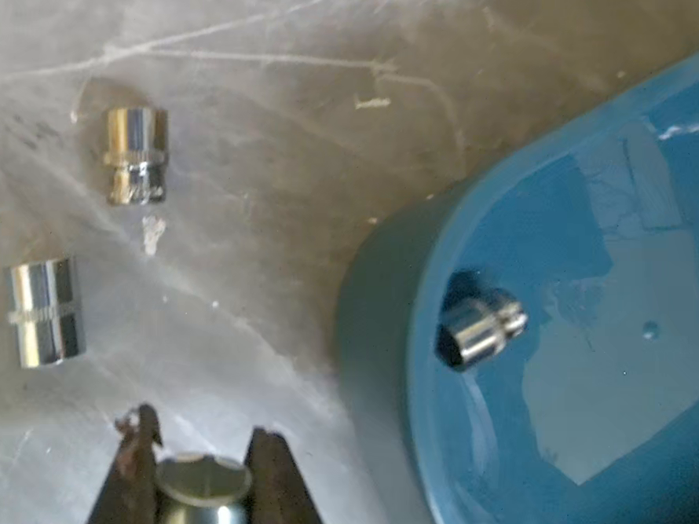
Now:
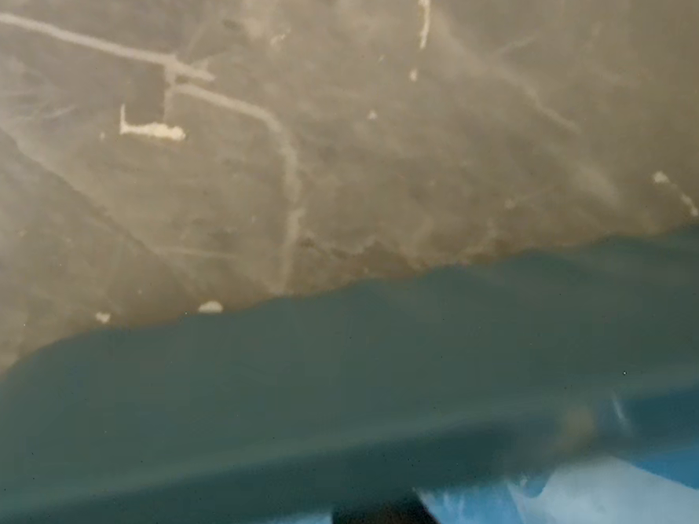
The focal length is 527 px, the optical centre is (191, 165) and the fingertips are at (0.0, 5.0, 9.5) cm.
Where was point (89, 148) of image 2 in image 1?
[342, 120]
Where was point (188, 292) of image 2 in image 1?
[416, 192]
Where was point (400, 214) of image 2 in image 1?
[509, 121]
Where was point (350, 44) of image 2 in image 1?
[458, 37]
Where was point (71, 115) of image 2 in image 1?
[328, 104]
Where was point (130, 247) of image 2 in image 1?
[378, 173]
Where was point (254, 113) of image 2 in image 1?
[422, 82]
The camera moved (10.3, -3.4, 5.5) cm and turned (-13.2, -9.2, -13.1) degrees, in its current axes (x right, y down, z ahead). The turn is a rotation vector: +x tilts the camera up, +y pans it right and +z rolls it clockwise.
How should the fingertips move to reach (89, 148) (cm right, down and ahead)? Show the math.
In image 1: (342, 120)
Lens distortion: small
Corrected for the turn = (342, 120) rotated by (13.2, 9.2, 13.1) degrees = (469, 37)
Disparity in x = 469 - 89 = 380 px
Pixels from centre = 469 - 191 = 278 px
Depth = (focal length * move right - pixels from centre * move ahead) / disparity = (527 * 10.3 - 278 * 5.5) / 380 = (5428.1 - 1529) / 380 = 3899.1 / 380 = 10.3 cm
Right of the camera = (x - centre x) * depth / focal length = (89 - 191) * 10.3 / 527 = -2.0 cm
Down from the camera = (y - centre y) * depth / focal length = (148 - 165) * 10.3 / 527 = -0.3 cm
From the fingertips = (right, down, depth) - fingertips = (-2.0, -0.3, 10.3) - (0.0, 5.0, 9.5) = (-2.0, -5.3, 0.8) cm
If I closed now, would that point be between the fingertips? no
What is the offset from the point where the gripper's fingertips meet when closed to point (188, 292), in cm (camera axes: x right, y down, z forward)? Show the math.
In image 1: (416, 192)
Lens distortion: small
Corrected for the turn = (416, 192) rotated by (13.2, 9.2, 13.1) degrees = (526, 133)
Disparity in x = 526 - 188 = 338 px
Pixels from centre = 526 - 191 = 335 px
Depth = (focal length * move right - pixels from centre * move ahead) / disparity = (527 * 10.3 - 335 * 5.5) / 338 = (5428.1 - 1842.5) / 338 = 3585.6 / 338 = 10.6 cm
Right of the camera ~ -0.1 cm
Down from the camera ~ 2.4 cm
From the fingertips = (right, down, depth) - fingertips = (-0.1, 2.4, 10.6) - (0.0, 5.0, 9.5) = (-0.1, -2.6, 1.1) cm
If I closed now, would that point be between the fingertips? no
